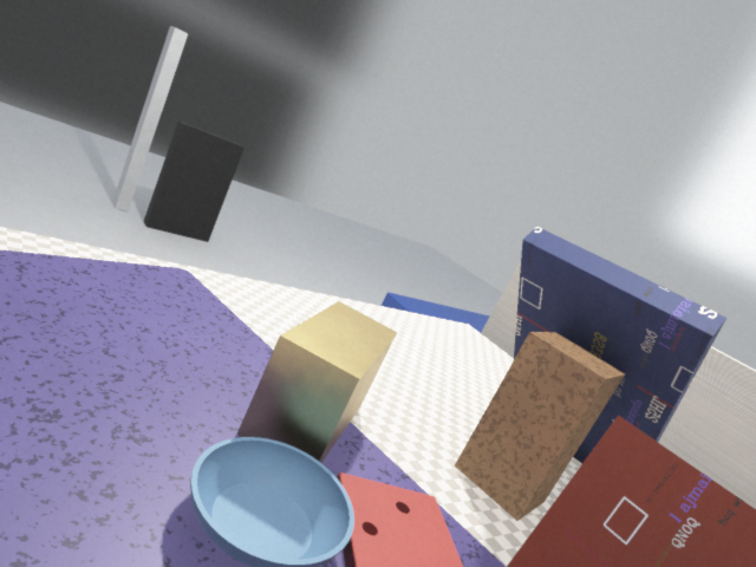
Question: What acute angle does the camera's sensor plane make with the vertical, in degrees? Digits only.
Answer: 13

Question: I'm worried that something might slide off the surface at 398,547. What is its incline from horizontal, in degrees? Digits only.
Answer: 0

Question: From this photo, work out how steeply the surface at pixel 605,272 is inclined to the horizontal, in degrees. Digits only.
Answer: 46

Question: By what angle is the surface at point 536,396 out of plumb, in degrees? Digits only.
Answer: 0

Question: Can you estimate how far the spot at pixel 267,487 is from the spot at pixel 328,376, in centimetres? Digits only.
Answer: 7

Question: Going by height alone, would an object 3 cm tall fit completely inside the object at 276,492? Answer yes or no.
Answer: no

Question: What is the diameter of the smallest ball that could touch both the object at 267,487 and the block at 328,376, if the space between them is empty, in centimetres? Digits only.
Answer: 1

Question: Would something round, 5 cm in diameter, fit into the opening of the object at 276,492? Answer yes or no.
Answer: yes

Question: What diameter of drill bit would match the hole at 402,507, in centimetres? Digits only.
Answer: 1

